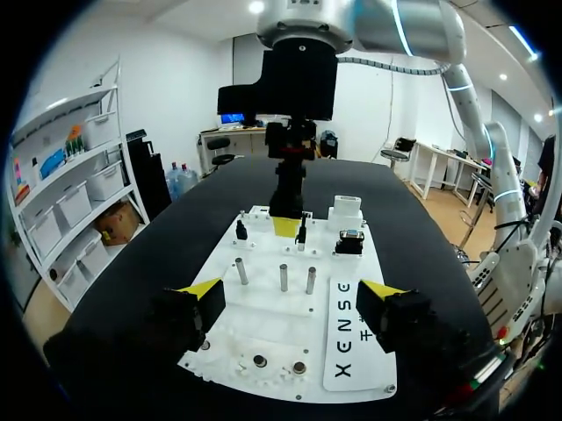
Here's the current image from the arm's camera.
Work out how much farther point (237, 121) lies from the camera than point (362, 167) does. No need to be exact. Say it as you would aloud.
seventy-eight inches
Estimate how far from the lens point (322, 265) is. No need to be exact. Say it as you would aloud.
ten inches
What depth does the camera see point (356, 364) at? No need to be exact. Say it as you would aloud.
five inches
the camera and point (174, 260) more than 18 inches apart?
no
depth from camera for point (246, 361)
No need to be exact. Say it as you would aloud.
five inches
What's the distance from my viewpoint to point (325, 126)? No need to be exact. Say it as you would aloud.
one hundred eight inches
